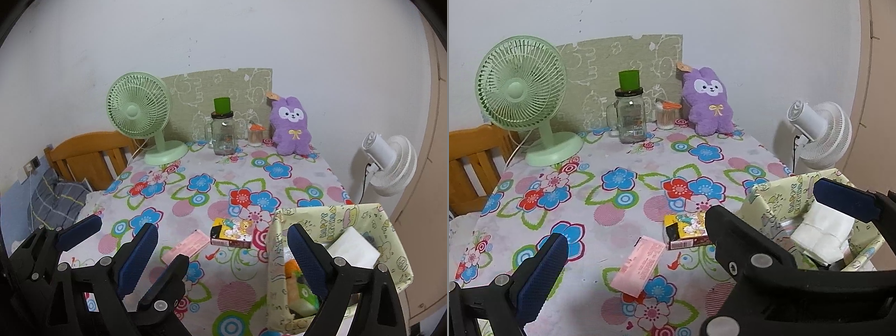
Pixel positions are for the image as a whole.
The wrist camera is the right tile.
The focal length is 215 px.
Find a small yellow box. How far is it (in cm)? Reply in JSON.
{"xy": [685, 231], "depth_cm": 28.4}
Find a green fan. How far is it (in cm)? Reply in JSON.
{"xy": [523, 94], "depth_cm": 35.1}
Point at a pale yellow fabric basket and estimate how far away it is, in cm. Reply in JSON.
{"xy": [765, 207], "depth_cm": 20.9}
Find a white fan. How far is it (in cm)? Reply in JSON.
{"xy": [821, 133], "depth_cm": 60.9}
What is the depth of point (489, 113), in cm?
36.1
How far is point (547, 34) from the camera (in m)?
0.461
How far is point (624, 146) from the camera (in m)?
0.550
